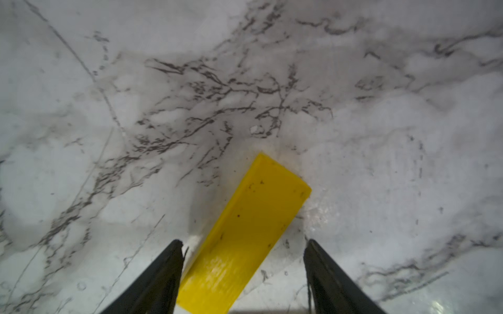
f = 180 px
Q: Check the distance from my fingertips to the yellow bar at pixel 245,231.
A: The fingertips are 13 millimetres from the yellow bar at pixel 245,231.
